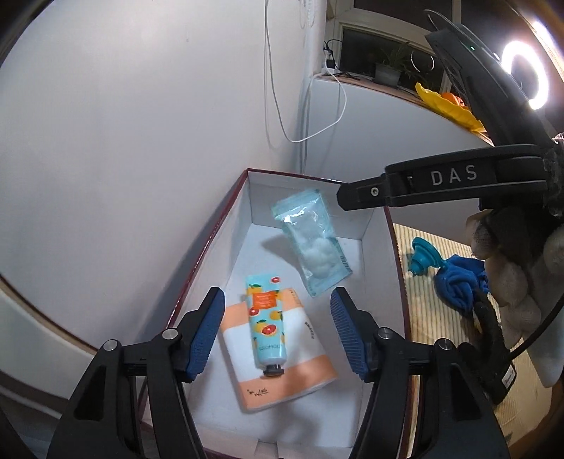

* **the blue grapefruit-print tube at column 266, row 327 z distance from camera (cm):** 18
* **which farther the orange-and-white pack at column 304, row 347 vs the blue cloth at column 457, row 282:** blue cloth
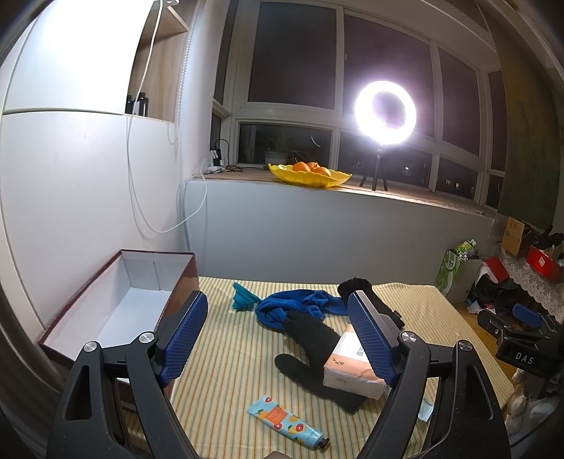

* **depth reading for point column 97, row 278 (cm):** 29
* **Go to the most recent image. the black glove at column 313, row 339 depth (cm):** 30
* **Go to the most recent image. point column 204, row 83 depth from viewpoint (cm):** 70
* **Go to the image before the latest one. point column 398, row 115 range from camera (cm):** 44
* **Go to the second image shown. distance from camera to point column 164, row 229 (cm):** 60
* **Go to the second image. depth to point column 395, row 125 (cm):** 72
